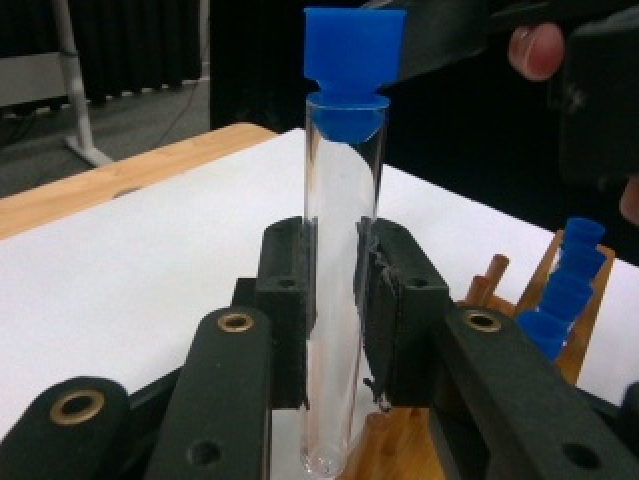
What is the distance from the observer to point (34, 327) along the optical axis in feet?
0.887

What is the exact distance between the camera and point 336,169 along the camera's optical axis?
6.8 cm

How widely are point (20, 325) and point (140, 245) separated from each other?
0.354 feet

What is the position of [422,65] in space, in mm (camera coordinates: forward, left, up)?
(146, -34, 58)

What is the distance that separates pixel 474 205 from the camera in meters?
0.489

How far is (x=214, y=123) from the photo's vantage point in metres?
1.555

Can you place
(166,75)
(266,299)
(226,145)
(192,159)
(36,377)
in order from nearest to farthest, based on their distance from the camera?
(266,299) < (36,377) < (192,159) < (226,145) < (166,75)

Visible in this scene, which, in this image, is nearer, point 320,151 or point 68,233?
point 320,151

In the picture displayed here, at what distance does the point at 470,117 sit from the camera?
0.877 metres

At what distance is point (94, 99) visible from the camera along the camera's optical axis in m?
2.089

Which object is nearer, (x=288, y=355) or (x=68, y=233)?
(x=288, y=355)

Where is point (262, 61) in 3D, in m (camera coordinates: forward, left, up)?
(1.317, 0.176, 0.547)

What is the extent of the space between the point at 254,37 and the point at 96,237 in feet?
3.655

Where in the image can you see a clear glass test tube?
[344, 231]

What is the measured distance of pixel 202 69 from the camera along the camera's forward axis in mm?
2600

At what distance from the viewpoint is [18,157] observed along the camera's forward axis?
5.334 feet

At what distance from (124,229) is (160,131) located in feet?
5.888

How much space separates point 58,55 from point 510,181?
4.996ft
